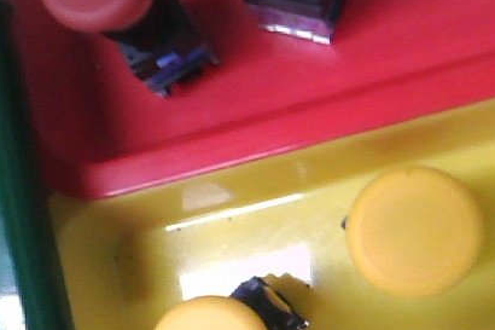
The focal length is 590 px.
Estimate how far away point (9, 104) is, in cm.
20.2
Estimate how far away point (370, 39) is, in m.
0.24
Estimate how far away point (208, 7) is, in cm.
25.6
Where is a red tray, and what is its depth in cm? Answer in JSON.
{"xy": [425, 45], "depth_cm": 24.1}
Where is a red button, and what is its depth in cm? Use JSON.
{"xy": [87, 3], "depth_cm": 18.4}
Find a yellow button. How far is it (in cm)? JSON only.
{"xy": [414, 224], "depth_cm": 16.8}
